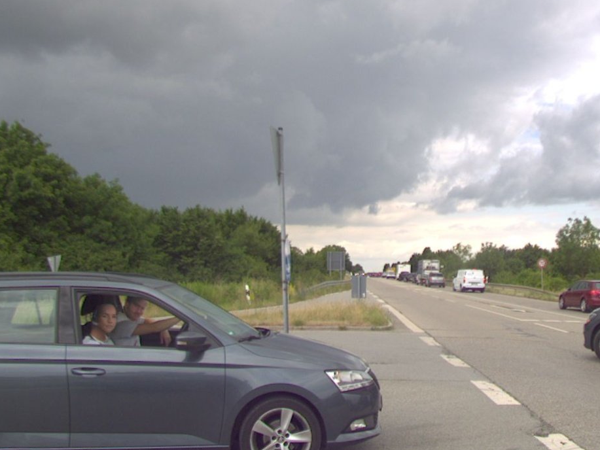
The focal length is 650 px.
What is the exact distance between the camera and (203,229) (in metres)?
44.9

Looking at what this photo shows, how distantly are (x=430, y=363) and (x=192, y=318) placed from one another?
6.55m

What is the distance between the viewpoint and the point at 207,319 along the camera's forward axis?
4.86 metres

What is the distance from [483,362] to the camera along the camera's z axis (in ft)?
34.9

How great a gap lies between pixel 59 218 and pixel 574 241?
38.7 metres

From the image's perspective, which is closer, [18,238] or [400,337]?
[400,337]

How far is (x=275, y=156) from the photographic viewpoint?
28.9 ft

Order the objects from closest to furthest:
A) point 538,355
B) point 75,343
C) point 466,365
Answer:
point 75,343 < point 466,365 < point 538,355

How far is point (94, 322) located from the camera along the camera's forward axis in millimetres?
5064

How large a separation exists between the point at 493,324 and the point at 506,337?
4.84 m

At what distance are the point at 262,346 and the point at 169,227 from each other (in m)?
41.6

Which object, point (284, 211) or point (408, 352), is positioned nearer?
point (284, 211)

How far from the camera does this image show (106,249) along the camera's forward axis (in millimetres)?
37778

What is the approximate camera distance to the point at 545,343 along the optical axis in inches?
539

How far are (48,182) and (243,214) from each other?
24392 mm

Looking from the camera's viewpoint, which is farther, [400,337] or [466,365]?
[400,337]

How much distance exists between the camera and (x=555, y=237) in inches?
2087

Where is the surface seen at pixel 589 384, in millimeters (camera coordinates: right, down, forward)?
(3957, 2113, 8460)

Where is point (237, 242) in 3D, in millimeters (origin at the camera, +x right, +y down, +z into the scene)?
(-4391, 1323, 48126)

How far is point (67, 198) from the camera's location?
37.7 meters

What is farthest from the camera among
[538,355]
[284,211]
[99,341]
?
[538,355]

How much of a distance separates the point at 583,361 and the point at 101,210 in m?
32.8

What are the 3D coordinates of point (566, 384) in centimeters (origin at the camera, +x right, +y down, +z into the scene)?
(362, 210, 843)
